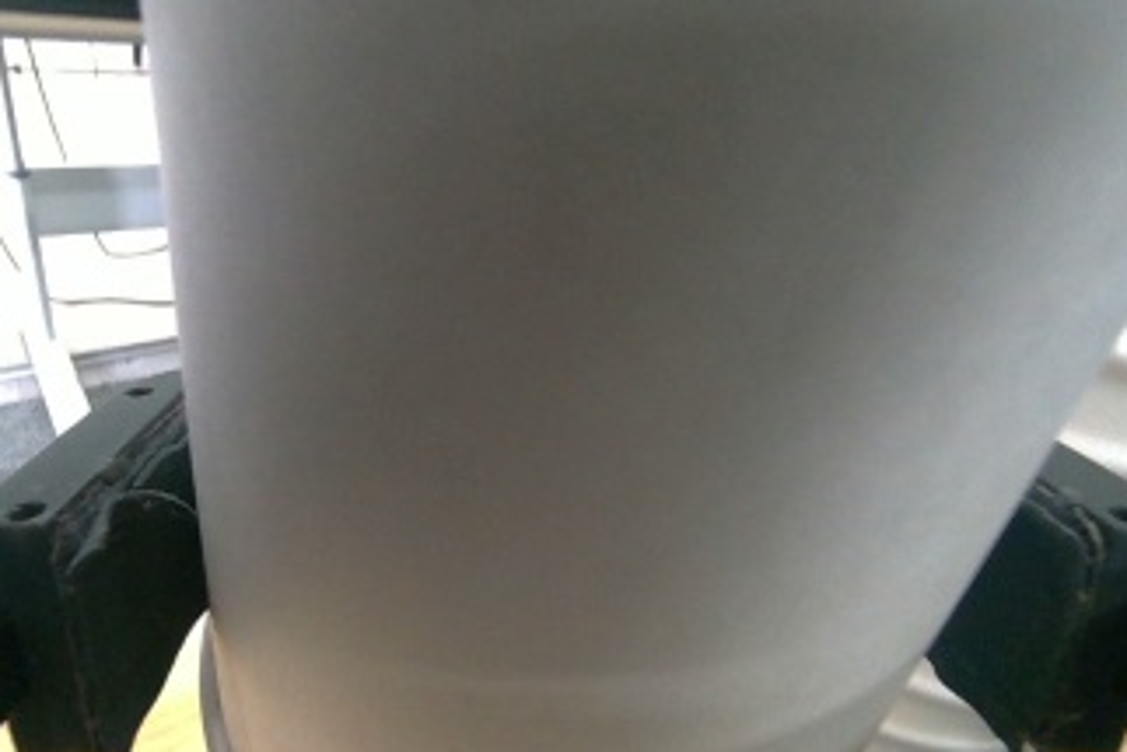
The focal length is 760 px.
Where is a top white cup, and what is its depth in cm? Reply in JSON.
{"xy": [589, 400], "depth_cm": 4.4}
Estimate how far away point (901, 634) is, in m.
0.061
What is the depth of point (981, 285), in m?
0.042
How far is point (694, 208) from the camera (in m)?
0.039
